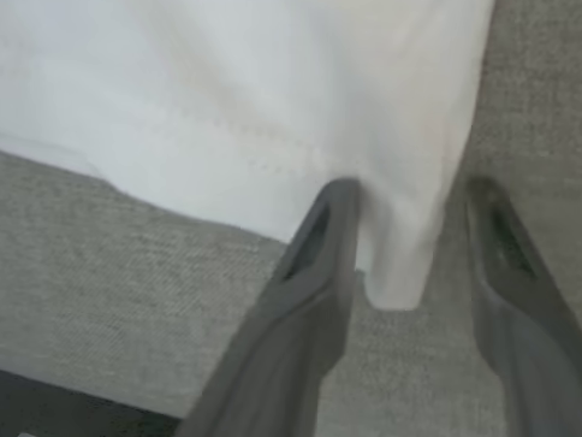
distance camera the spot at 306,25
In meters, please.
It's 0.086 m away.
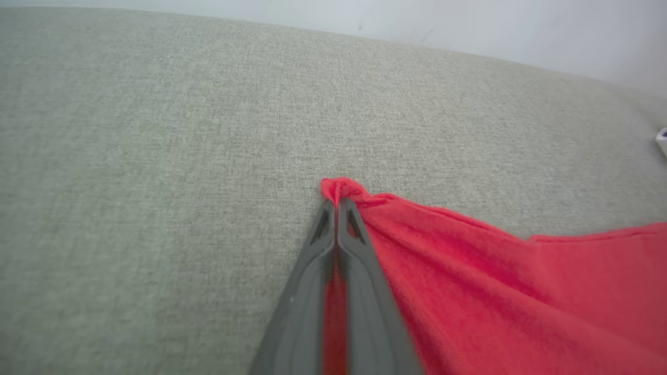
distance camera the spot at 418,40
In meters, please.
It's 0.369 m away.
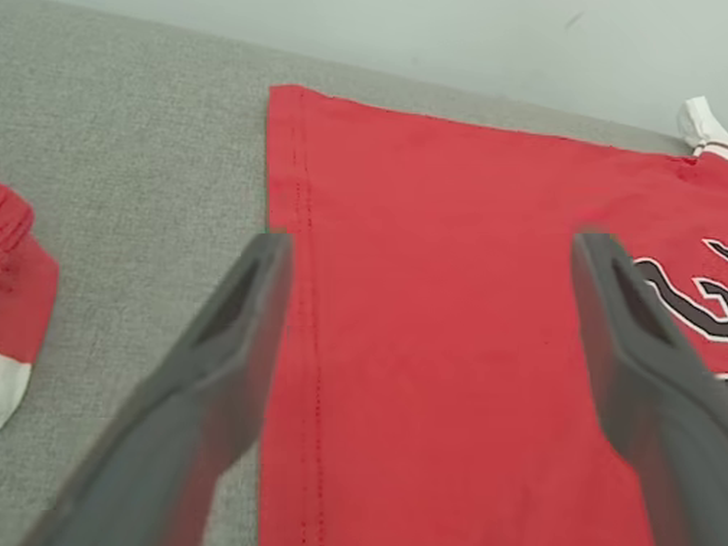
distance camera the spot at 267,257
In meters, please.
It's 0.100 m away.
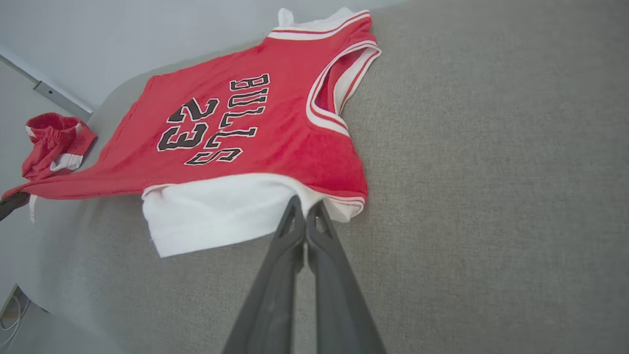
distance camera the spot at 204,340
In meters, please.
It's 0.210 m away.
